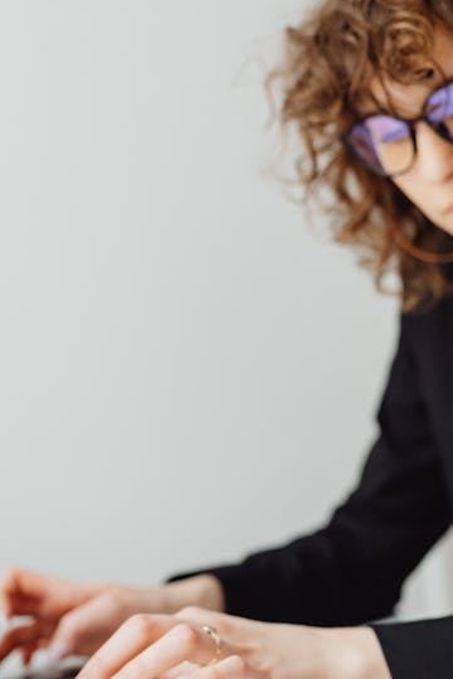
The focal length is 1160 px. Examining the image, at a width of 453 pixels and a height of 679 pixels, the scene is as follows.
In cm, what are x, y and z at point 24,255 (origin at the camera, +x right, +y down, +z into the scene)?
(-28, -12, 161)

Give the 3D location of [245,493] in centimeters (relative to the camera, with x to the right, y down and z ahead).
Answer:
(3, 23, 174)

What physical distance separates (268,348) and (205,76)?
42 cm

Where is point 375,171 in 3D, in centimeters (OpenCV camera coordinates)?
(18, -20, 142)

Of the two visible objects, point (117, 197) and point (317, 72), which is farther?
point (117, 197)

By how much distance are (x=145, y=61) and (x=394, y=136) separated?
609mm

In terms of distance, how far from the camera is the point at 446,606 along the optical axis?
188cm

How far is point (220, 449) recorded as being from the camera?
5.67 feet

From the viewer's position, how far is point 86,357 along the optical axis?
1.64m

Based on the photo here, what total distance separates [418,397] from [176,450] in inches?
15.6

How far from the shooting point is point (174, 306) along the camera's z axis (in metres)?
1.71

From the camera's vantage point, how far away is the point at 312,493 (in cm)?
180

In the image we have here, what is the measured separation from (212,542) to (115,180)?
548 mm

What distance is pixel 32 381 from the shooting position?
160 cm

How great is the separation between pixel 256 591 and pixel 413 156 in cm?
50

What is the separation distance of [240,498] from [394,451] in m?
0.32

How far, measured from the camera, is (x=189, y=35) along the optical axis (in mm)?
1744

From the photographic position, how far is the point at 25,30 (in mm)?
1626

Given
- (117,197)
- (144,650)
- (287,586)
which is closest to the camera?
(144,650)

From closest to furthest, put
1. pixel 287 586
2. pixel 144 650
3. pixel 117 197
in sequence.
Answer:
1. pixel 144 650
2. pixel 287 586
3. pixel 117 197

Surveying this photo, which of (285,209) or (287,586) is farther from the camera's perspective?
(285,209)

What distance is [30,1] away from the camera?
163cm
